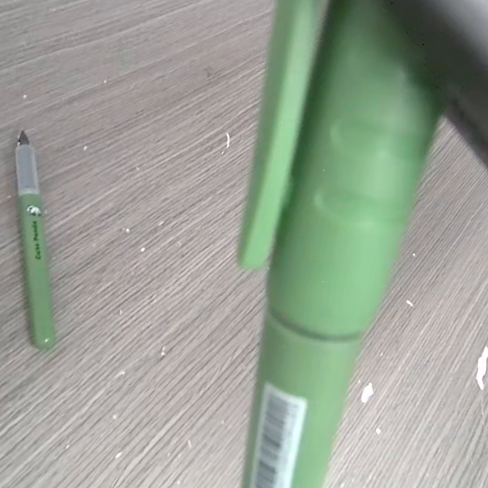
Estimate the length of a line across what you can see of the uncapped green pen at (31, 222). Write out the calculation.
Physical size: about 12.7 cm
Opposite edges: (22, 131), (44, 348)
Size in pixels = sqrt((44 - 22)^2 + (348 - 131)^2) = 218 px
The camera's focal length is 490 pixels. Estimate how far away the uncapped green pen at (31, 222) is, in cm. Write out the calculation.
Depth = focal length * physical size / size in pixels = 490 * 12.7 / 218 = 28.5 cm
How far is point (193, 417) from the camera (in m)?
0.268
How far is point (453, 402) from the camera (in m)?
0.351
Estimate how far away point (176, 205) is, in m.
0.323
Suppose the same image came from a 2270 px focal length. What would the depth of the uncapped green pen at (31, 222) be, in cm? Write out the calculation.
Depth = focal length * physical size / size in pixels = 2270 * 12.7 / 218 = 132.2 cm
